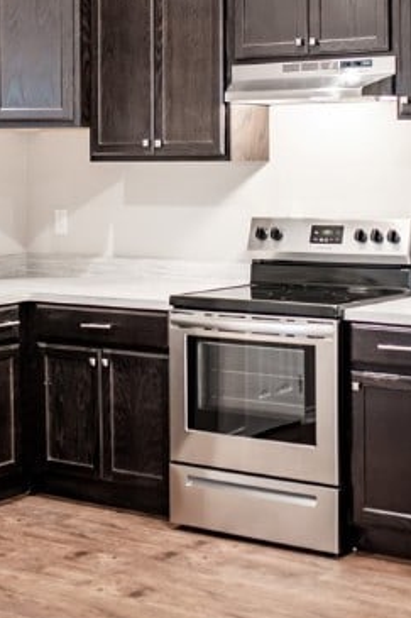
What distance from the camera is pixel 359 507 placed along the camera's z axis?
4.56 metres

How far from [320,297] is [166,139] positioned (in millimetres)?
939

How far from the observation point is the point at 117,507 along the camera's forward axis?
17.1ft

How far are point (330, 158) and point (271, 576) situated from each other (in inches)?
66.4

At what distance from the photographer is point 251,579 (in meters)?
4.37

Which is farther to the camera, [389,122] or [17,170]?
[17,170]

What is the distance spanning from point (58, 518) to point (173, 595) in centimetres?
99

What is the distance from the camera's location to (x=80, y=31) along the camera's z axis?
5.32 m

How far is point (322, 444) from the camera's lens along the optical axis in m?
4.59

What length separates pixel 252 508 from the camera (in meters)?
4.76

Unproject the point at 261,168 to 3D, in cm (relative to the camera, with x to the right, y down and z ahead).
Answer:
(23, -58, 536)

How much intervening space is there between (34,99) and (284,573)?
2185 millimetres

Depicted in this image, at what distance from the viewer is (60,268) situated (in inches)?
238

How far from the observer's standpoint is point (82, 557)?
4.60m

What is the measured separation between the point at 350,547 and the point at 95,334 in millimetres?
1294

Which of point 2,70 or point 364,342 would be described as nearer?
point 364,342

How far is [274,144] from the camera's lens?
5.31 m

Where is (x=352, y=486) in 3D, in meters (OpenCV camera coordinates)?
(0.51, 0.61, 4.59)

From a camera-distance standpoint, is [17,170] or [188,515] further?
[17,170]

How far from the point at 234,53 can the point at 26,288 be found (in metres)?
1.31

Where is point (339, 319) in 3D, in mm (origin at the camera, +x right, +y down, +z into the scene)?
(460, 33, 4513)
